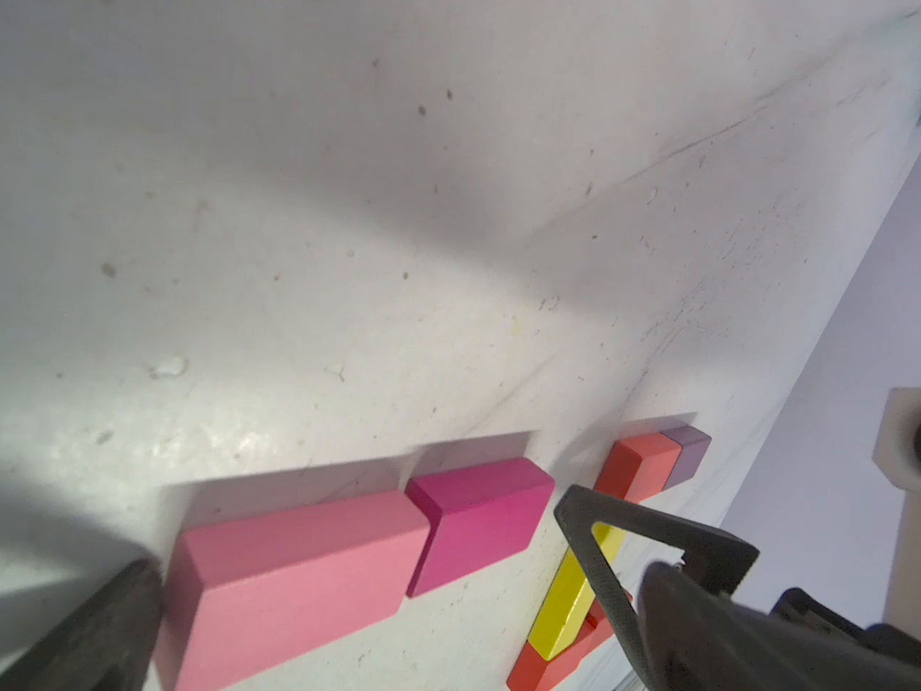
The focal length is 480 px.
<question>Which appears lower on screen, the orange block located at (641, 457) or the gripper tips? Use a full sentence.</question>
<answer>The gripper tips are lower in the picture.</answer>
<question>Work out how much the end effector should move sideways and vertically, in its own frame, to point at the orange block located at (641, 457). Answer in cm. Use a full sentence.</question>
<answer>Move the gripper 11.3 cm to the right and 7.2 cm down.</answer>
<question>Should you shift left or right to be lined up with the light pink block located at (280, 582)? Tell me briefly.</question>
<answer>Left!</answer>
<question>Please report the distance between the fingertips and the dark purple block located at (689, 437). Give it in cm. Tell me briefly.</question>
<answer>approx 26.0 cm</answer>
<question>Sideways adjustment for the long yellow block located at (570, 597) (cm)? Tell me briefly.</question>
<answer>Should be 8.7 cm to the right.</answer>
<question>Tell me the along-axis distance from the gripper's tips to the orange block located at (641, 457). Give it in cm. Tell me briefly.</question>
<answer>11.3 cm along the approach axis.</answer>
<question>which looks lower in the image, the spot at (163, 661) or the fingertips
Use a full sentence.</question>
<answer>The spot at (163, 661) is lower in the image.</answer>
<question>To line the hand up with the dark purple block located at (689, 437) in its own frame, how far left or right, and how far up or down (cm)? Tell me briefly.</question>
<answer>It's 17.2 cm to the right and 10.4 cm down.</answer>
